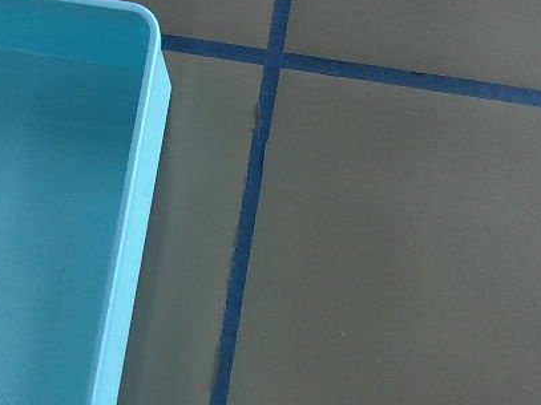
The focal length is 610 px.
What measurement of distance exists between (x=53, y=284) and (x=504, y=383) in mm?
282

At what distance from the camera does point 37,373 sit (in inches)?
14.82

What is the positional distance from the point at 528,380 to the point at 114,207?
0.899ft

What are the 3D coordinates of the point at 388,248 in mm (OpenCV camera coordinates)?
(73, 29, 384)

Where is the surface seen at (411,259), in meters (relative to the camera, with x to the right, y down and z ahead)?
(0.087, 0.035, 0.384)

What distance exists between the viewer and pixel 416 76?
38.6cm

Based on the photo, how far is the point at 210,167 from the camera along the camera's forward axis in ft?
1.258

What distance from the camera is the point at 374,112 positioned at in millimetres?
386

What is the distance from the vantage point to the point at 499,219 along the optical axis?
385 mm

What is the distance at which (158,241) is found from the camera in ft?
1.254

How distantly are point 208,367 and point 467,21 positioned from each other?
271mm

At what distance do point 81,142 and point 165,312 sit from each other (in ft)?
0.386

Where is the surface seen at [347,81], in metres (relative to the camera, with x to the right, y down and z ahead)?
(0.049, -0.077, 0.386)

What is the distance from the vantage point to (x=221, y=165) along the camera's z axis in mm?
384

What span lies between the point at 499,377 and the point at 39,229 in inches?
11.66

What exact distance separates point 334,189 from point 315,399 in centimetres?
12.9

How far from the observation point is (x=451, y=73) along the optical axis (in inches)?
15.23

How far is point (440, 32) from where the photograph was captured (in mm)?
387
